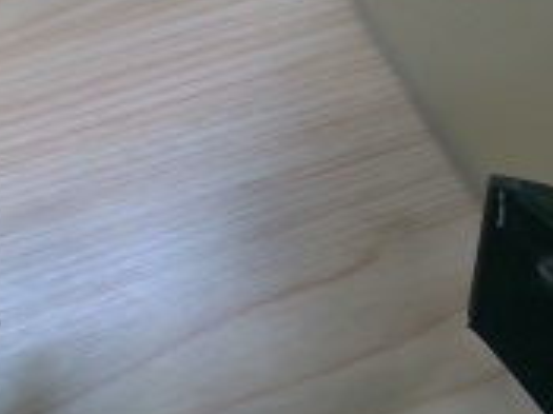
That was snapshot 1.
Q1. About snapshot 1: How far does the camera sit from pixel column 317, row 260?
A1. ~13.3 cm

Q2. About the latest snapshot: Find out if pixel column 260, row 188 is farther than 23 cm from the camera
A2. no

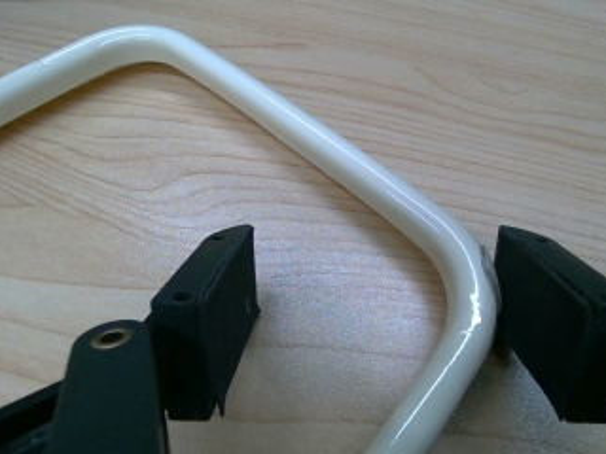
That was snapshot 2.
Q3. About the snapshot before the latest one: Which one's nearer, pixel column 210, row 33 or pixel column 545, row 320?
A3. pixel column 545, row 320

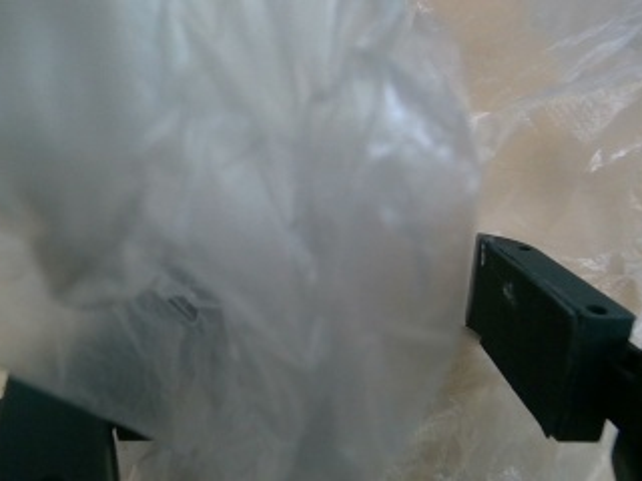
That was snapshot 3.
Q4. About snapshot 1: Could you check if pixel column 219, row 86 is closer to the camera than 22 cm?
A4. yes

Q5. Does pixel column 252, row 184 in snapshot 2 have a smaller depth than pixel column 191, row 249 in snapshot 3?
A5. no

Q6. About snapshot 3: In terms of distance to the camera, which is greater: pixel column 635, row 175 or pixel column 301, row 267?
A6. pixel column 635, row 175

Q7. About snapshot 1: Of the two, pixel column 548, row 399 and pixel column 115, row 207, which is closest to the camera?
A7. pixel column 548, row 399

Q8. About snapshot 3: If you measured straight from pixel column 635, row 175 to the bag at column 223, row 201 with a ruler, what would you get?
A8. ~13.0 cm

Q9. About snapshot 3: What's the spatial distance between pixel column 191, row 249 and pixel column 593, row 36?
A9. ~18.3 cm

